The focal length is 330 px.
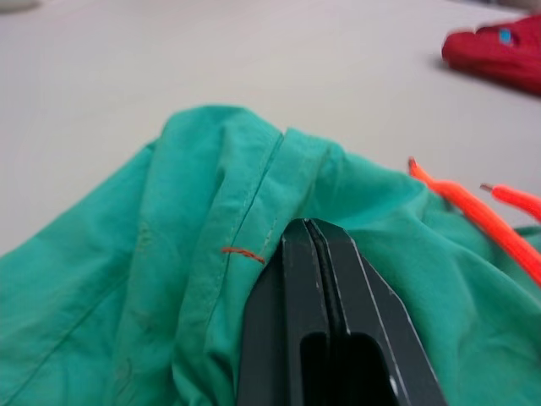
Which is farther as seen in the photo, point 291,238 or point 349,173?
point 349,173

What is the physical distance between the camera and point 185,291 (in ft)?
0.258

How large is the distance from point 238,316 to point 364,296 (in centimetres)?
2.4

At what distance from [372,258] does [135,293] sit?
61 millimetres

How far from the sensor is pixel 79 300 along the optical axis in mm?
88

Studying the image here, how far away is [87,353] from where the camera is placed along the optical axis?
0.082 m

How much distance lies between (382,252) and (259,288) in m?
0.041

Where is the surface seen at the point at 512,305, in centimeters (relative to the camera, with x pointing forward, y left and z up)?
(8.7, -6.5, -2.8)

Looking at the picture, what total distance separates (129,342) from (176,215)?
34 millimetres

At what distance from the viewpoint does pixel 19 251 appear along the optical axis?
0.100 m

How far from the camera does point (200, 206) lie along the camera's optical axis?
95mm

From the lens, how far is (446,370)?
6.7 centimetres

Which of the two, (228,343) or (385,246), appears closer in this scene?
(228,343)

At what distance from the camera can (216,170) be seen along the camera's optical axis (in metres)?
0.102

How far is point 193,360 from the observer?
65mm

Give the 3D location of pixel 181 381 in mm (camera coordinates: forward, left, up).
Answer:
(64, 17, -35)

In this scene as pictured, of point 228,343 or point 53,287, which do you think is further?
point 53,287

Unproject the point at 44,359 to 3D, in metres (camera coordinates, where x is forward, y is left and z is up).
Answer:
(0.078, 0.053, -0.037)

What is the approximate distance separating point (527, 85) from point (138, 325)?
34.0 centimetres

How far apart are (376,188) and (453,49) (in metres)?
0.267

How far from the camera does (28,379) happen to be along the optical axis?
0.074m
